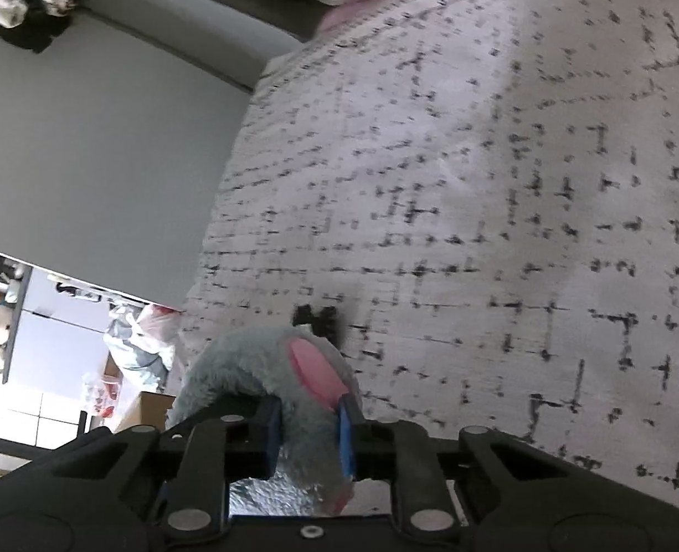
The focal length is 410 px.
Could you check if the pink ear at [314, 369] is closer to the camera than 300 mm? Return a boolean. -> True
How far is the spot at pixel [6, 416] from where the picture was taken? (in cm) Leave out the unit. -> 213.7
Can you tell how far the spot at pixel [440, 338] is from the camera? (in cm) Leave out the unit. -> 22.9
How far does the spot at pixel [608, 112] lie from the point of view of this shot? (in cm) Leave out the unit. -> 17.9
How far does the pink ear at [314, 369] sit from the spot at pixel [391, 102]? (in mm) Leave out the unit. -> 270
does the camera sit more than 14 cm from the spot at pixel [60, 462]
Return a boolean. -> False
